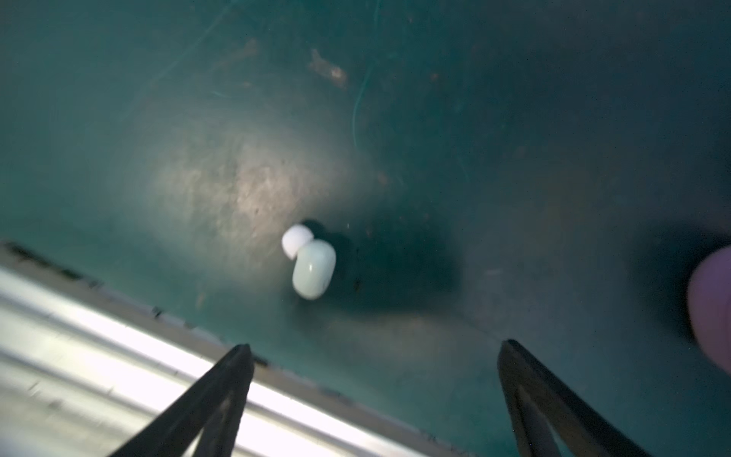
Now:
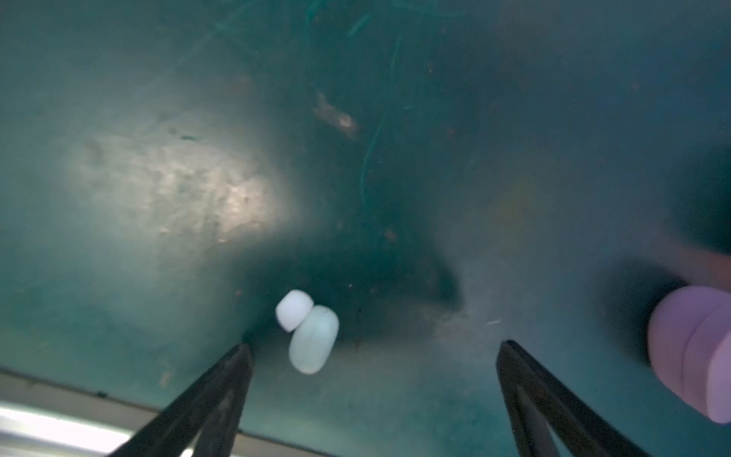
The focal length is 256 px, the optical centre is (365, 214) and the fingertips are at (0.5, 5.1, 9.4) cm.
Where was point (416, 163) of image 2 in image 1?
[403, 109]
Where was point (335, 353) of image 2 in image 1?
[336, 289]
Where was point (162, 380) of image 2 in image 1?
[198, 301]
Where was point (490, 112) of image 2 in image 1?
[474, 56]
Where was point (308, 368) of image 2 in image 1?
[308, 292]
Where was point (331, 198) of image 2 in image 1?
[327, 143]
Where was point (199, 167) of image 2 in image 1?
[221, 118]
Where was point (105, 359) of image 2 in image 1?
[157, 280]
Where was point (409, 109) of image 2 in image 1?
[393, 57]
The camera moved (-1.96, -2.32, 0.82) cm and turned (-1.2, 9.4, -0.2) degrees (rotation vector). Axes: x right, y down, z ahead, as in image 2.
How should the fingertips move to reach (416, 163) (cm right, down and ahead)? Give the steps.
Match in image 1: (403, 109)
Lens distortion: small
Without the rotation = (403, 109) rotated by (1.2, -9.4, 0.2) degrees = (361, 104)
Shift in y = 104 - 163 = -59 px
Pixels from centre = 104 - 214 = -110 px
Depth = (focal length * move down - pixels from centre * move ahead) / shift = (256 * (-2.32) - (-110) * 0.82) / (-59) = (-593.92 - (-90.2)) / (-59) = -503.72 / (-59) = 8.5 cm
Right of the camera = (x - centre x) * depth / focal length = (416 - 365) * 8.5 / 256 = 1.7 cm
Down from the camera = (y - centre y) * depth / focal length = (163 - 214) * 8.5 / 256 = -1.7 cm
From the fingertips = (right, down, depth) - fingertips = (1.7, -1.7, 8.5) - (0.5, 5.1, 9.4) = (1.2, -6.8, -0.9) cm
Between the fingers? no
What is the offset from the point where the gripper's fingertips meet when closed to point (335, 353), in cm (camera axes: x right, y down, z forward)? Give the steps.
Match in image 1: (336, 289)
Lens distortion: small
Without the rotation = (336, 289) rotated by (1.2, -9.4, 0.2) degrees = (292, 285)
Shift in y = 285 - 353 = -68 px
Pixels from centre = 285 - 214 = 71 px
Depth = (focal length * move down - pixels from centre * move ahead) / shift = (256 * (-2.32) - 71 * 0.82) / (-68) = (-593.92 - 58.22) / (-68) = -652.14 / (-68) = 9.6 cm
Right of the camera ≈ -1.1 cm
Down from the camera ≈ 4.9 cm
From the fingertips = (right, down, depth) - fingertips = (-1.1, 4.9, 9.6) - (0.5, 5.1, 9.4) = (-1.6, -0.2, 0.2) cm
Between the fingers? yes
